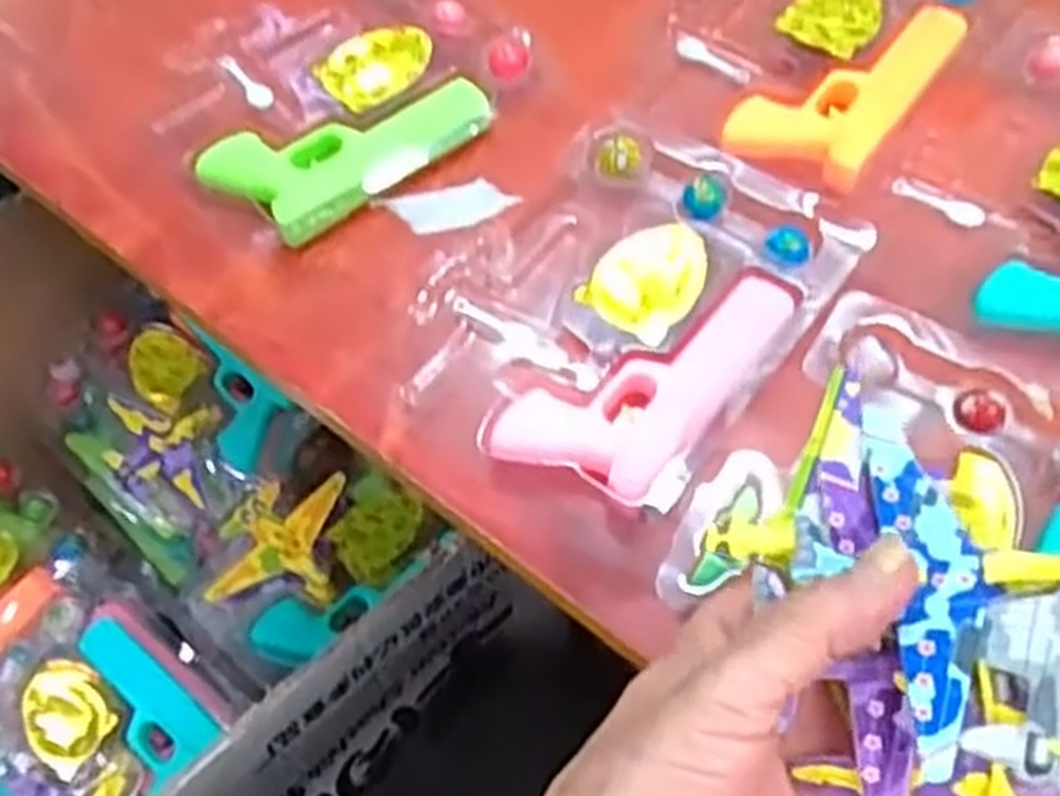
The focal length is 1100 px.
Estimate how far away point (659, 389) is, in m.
0.402
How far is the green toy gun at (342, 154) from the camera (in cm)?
48.0
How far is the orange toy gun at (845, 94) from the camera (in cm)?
48.0
